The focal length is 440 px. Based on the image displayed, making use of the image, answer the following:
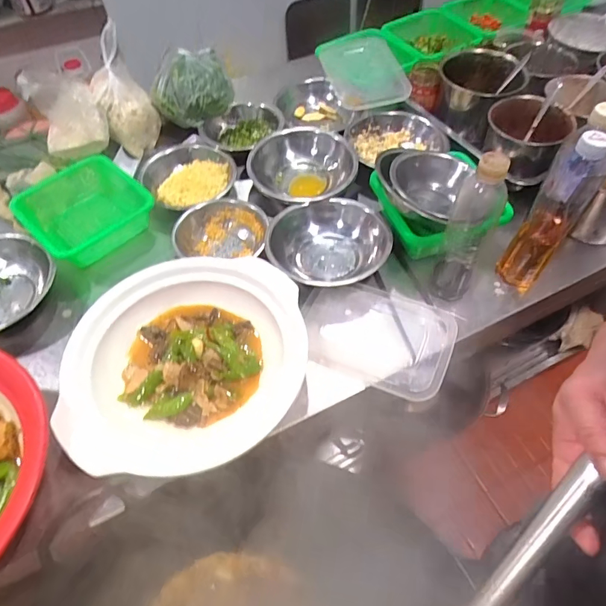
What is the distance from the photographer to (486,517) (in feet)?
4.17

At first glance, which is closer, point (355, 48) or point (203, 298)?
point (203, 298)

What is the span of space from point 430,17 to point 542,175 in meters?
0.45

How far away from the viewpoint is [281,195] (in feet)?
2.34

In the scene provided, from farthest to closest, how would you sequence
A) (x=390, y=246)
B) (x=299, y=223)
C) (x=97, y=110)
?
(x=97, y=110) > (x=299, y=223) > (x=390, y=246)

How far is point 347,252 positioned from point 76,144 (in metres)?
0.54

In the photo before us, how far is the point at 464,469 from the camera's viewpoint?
1.31 metres

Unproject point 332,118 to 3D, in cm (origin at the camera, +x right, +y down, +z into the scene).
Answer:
(6.1, -38.7, 93.2)

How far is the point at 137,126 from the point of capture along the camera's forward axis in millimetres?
814

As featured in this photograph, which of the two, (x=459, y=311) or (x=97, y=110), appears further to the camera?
(x=97, y=110)

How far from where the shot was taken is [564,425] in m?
0.34

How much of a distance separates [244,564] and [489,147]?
0.77 meters

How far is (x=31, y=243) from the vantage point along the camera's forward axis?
69.0 cm

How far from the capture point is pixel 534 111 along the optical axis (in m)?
0.79

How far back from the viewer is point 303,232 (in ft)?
2.31

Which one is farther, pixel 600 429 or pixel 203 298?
pixel 203 298

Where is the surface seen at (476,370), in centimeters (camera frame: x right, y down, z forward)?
(50.3, 19.7, 128.8)

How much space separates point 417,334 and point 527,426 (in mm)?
932

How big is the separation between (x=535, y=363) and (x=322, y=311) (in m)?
0.96

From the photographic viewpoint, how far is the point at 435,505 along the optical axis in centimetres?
128.1

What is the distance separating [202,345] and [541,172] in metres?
0.64

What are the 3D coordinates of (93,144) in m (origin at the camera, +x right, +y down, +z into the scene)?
(-0.380, -0.288, 0.806)

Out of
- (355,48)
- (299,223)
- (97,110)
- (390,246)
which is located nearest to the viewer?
(390,246)
